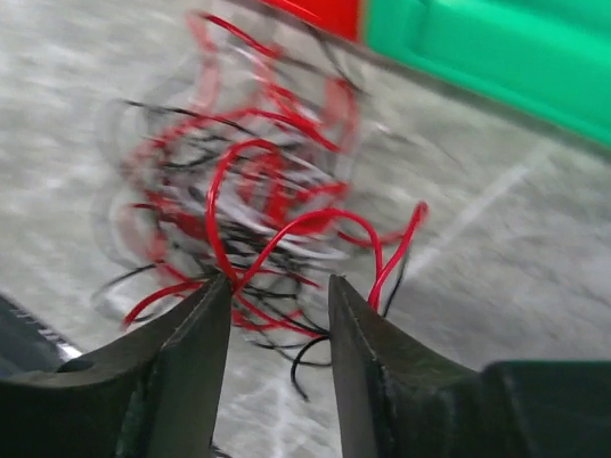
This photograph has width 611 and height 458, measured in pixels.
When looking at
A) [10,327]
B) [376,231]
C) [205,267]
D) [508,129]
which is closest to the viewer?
[508,129]

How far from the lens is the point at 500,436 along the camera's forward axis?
0.032m

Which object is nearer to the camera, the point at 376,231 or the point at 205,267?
the point at 376,231

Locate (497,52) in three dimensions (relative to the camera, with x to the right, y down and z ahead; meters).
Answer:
(0.051, -0.047, 0.120)

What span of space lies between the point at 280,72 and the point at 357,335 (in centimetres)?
13.0

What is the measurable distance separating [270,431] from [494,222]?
0.150 metres

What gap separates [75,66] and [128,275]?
113mm

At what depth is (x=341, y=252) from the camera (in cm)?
19.1

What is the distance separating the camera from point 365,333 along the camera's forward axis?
0.094 metres

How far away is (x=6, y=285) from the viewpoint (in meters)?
0.289

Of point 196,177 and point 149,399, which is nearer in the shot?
point 149,399

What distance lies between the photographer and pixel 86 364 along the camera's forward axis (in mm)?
75

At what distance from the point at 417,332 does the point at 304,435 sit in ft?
0.270

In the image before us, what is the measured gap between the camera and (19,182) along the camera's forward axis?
0.864ft

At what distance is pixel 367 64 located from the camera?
0.568 feet

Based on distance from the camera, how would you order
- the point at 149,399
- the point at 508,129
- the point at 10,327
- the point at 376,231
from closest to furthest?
the point at 149,399 → the point at 508,129 → the point at 376,231 → the point at 10,327

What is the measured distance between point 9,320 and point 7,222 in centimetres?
6.9

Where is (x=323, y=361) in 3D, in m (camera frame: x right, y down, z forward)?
(0.008, 0.061, 0.207)

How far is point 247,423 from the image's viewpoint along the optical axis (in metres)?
0.232

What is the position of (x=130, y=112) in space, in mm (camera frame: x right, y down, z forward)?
(-87, -58, 221)

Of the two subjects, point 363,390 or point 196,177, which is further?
point 196,177

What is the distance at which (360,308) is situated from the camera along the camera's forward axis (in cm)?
11.1

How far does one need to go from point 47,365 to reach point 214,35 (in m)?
0.235
